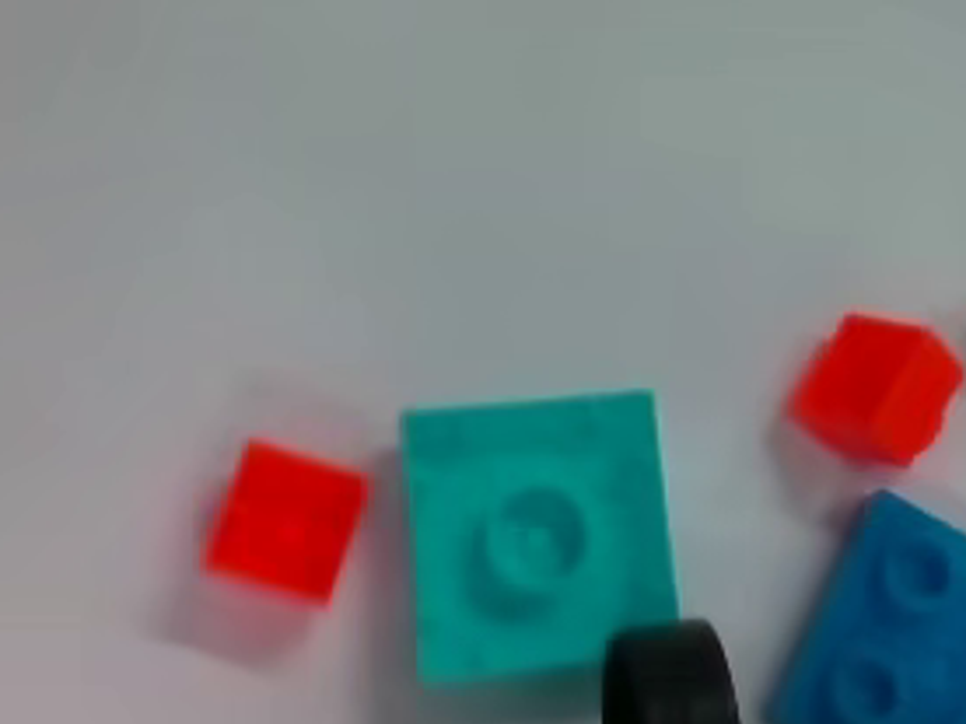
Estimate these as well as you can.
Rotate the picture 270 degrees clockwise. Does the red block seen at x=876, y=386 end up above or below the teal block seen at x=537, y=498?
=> above
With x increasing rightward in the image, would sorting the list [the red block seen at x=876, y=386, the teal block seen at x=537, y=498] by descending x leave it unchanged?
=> yes
